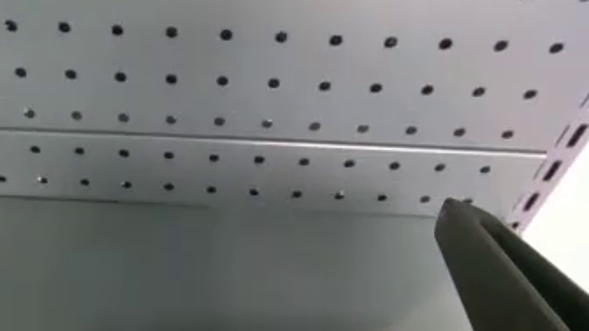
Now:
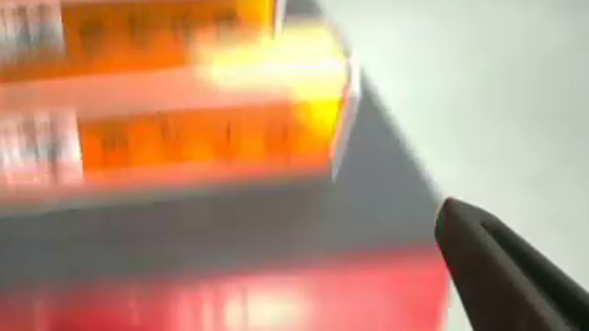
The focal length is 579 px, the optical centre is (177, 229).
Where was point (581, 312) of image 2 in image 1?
on the gripper
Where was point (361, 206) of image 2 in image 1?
out of view
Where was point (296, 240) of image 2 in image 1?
out of view
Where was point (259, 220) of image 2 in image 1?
out of view
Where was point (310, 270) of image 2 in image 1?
out of view
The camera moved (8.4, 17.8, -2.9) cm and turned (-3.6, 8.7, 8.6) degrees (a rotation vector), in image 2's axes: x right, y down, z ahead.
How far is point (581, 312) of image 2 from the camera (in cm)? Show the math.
Match in image 1: it moves with the camera, so can't triangulate
Depth by eye ~ 9.0 cm
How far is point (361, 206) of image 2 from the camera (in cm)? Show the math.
Match in image 1: out of view, so can't triangulate
Depth by eye ~ 23.1 cm
